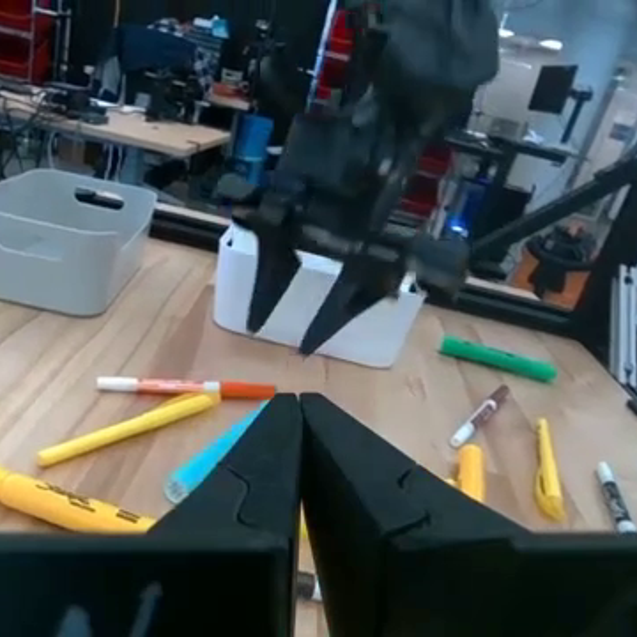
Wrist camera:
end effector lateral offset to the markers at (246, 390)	1.4 cm left
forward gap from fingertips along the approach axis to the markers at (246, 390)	30.2 cm
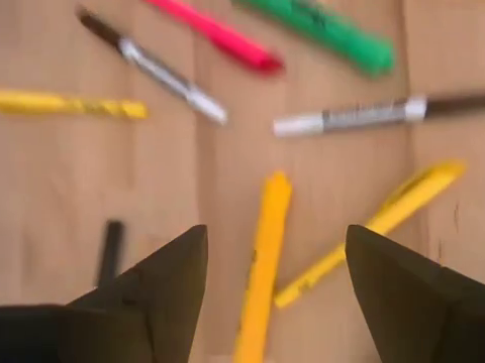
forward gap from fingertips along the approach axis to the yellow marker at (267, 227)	7.8 cm
